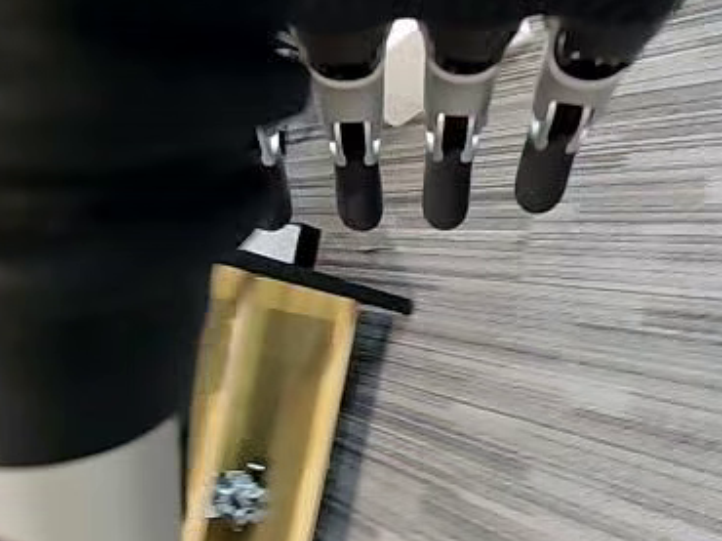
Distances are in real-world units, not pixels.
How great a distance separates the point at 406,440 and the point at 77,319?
0.849 m

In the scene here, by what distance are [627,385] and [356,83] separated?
0.627 metres

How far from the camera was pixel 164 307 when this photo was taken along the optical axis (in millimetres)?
54

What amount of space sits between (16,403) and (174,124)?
0.085 feet

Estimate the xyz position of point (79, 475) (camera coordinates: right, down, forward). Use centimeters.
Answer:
(-2.5, 1.8, 5.1)

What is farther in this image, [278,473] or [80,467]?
[278,473]

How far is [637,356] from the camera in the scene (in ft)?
2.188

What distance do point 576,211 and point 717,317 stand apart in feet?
0.666

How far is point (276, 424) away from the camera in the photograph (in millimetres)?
898

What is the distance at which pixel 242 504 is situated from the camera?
869 mm

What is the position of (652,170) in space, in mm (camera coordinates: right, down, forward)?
(321, -107, 705)

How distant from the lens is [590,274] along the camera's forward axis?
0.727 metres

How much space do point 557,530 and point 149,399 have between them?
2.382 ft

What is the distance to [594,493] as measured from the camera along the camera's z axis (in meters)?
0.659

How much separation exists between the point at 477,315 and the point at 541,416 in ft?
0.536

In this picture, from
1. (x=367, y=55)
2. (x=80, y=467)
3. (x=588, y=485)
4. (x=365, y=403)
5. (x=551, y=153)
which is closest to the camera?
(x=80, y=467)

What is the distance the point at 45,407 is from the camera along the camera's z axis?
0.048 meters

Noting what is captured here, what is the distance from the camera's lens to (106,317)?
5.0cm

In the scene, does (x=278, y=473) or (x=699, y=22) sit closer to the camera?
(x=699, y=22)

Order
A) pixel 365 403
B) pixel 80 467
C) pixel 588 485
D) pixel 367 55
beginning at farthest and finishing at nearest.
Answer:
pixel 365 403 → pixel 588 485 → pixel 367 55 → pixel 80 467

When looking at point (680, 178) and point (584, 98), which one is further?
point (680, 178)

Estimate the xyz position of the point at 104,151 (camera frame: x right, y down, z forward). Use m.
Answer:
(-0.019, -0.009, 0.047)

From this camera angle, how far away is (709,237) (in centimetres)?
64.6
